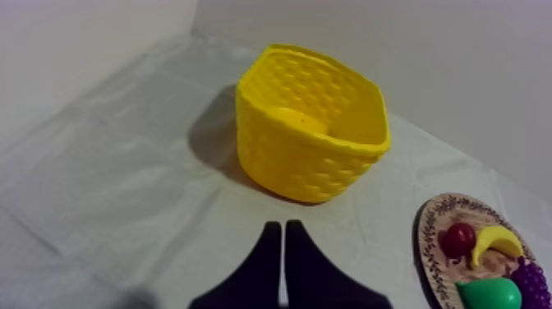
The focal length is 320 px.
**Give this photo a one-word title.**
Basket

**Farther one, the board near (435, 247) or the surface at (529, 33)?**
The surface at (529, 33).

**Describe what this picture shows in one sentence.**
A yellow basket sits on a white surface near a round patterned board holding toy-like fruit, with the dark tips of a gripper at the bottom edge.

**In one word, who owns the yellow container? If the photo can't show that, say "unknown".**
Unknown

